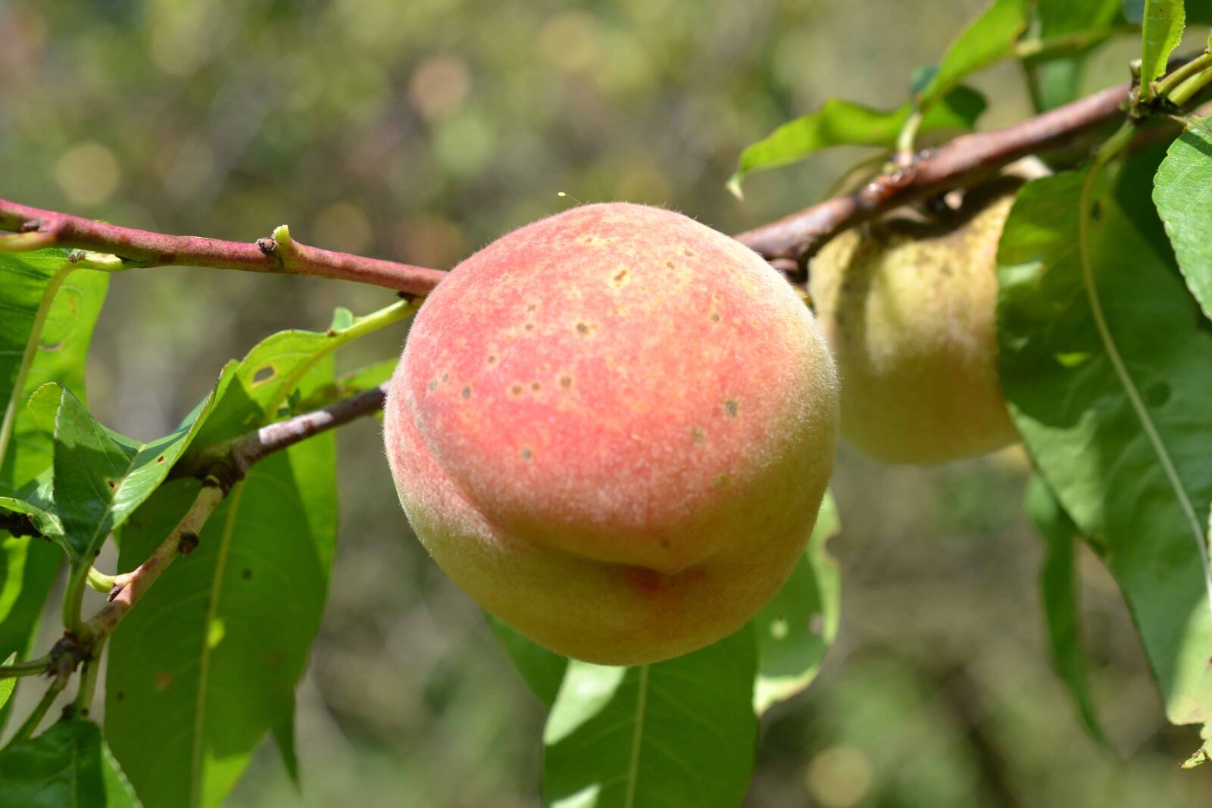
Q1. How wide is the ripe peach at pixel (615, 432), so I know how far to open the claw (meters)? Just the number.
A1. 0.062

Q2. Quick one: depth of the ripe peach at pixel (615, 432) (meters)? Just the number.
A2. 0.197

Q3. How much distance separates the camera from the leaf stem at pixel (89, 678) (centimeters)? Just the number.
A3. 21.7

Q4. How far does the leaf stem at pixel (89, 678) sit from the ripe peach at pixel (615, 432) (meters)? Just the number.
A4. 0.086

